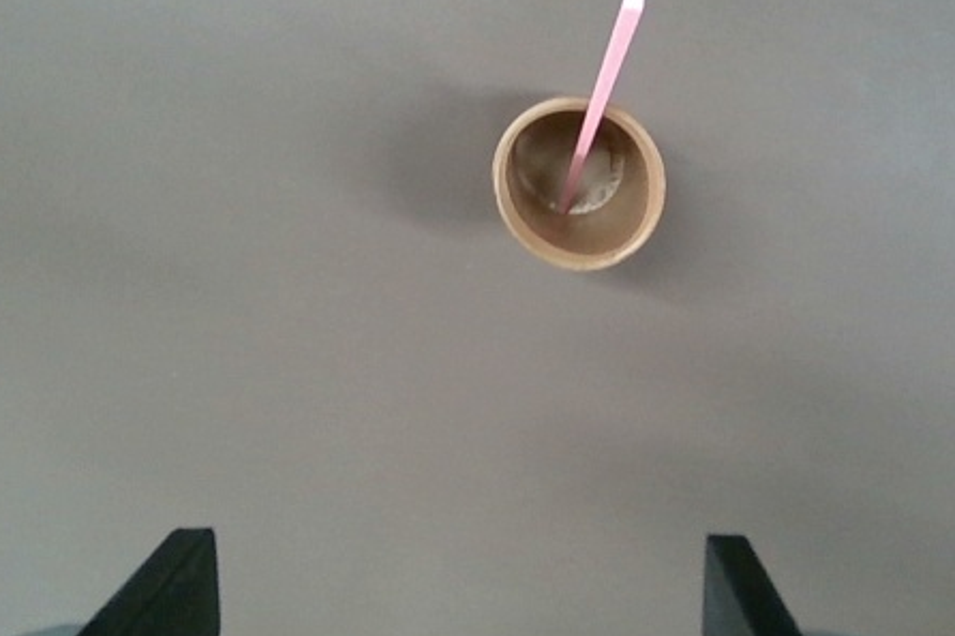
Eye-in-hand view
Splitting the photo into two halves along a vertical line through the gripper, is the thin pink chopstick seen at x=634, y=1 found in the left or right part?
(A) left
(B) right
Answer: B
Would the camera flash's light be weaker by the time it reached the cup seen at x=549, y=236 than at the thin pink chopstick seen at x=634, y=1?
(A) no
(B) yes
Answer: B
